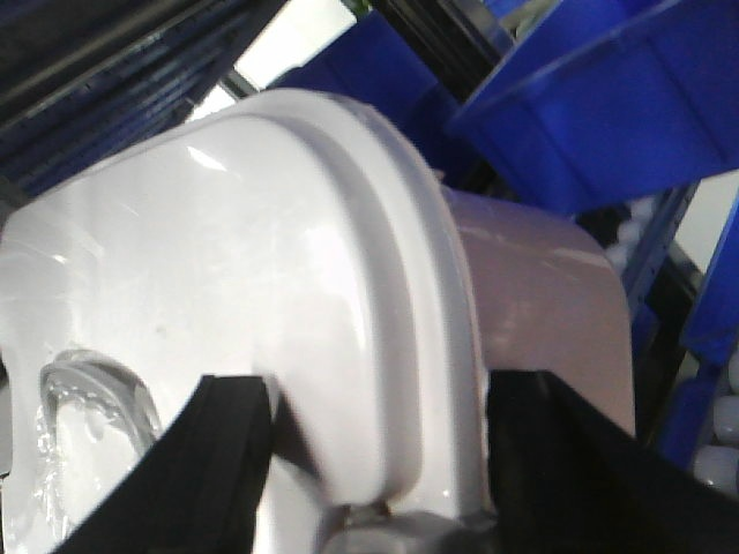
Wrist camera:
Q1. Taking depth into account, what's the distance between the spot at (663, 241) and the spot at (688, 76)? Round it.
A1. 8 inches.

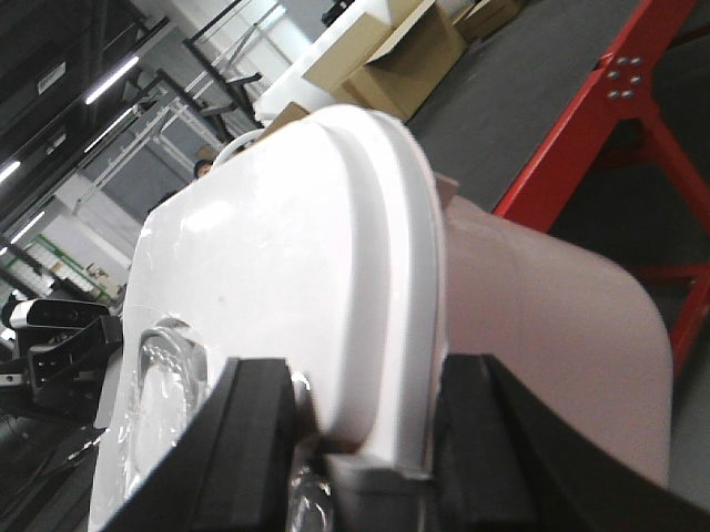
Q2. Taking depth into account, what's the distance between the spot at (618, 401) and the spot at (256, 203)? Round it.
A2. 6 inches.

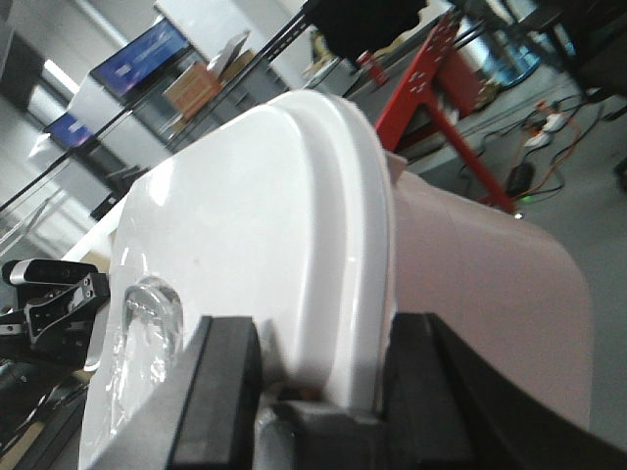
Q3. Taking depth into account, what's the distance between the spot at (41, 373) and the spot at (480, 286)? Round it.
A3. 18 inches.

